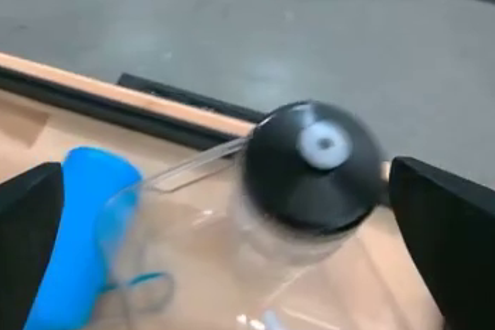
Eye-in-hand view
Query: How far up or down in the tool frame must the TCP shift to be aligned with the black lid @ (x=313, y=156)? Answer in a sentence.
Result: In the gripper's own frame, the vertical correction needed to align with the black lid @ (x=313, y=156) is 2.2 in down.
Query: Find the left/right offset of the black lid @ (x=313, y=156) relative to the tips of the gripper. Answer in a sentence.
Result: For the fingers to line up with the black lid @ (x=313, y=156), the hand should shift 2.1 in to the right.
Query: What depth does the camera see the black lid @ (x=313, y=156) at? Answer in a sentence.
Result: Along the camera's viewing axis, the black lid @ (x=313, y=156) is 9.8 in out.
